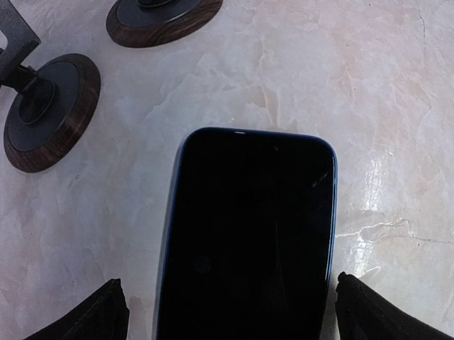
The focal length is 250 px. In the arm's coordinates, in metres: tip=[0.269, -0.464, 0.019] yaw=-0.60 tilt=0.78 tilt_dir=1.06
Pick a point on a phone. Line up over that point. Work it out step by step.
Phone: at (246, 262)
Going straight down, the gripper lands at: (231, 292)
Offset right in the picture ≈ 0.007 m
Offset up in the picture ≈ 0.013 m
Picture right, in the arm's axes = (cos(yaw), sin(yaw)) = (cos(-0.60), sin(-0.60)) = (0.825, -0.565)
Picture up, in the arm's axes = (-sin(yaw), cos(yaw)) = (0.565, 0.825)
Move = offset right × picture right + offset up × picture up = 0.007 × (0.825, -0.565) + 0.013 × (0.565, 0.825) = (0.013, 0.007) m
Goal = tip + move = (0.269, -0.464) + (0.013, 0.007) = (0.282, -0.457) m
Distance to move = √(0.013² + 0.007²) = 0.015 m
Lined up to begin with (within 0.02 m)? 0.015 < 0.02, so yes
